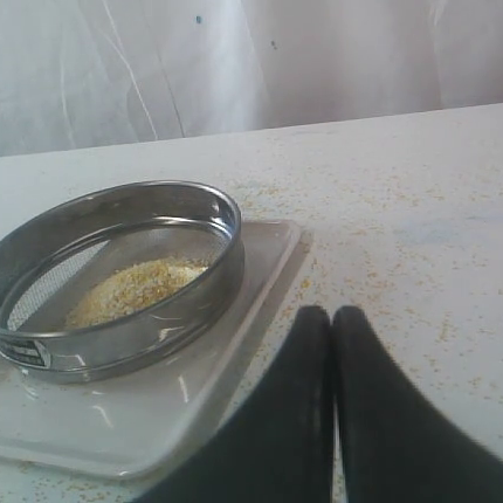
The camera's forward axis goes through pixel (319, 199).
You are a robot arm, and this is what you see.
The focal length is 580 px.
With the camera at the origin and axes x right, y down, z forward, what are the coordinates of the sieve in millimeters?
(-243, 70, 486)
